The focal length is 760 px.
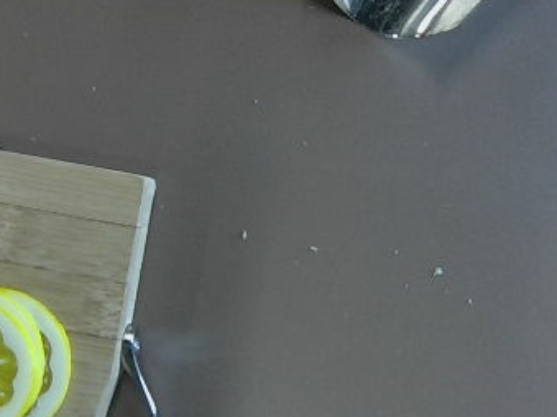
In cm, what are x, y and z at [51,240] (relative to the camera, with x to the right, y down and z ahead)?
(-9.0, 1.3, 30.5)

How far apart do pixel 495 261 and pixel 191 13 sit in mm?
164

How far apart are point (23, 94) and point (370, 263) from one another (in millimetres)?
161

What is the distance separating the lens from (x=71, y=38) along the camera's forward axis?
1.054 ft

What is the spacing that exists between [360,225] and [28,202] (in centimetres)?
13.4

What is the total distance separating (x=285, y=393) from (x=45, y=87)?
162 millimetres

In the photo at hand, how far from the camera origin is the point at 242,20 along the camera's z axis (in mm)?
318

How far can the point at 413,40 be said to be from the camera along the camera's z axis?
0.32m

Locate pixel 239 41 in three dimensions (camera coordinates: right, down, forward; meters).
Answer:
(-0.016, -0.070, 0.318)

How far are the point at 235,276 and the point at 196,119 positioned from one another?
0.07m

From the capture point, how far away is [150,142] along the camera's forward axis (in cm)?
32.0

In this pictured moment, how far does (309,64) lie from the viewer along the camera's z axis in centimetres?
31.7

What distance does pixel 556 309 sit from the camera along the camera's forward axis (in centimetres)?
31.2

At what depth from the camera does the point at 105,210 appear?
305 mm

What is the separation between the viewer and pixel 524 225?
31.2 cm

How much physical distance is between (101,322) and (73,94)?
0.10m

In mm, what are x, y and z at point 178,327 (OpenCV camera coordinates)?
(-42, 50, 319)

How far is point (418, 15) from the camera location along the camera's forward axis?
0.983 ft
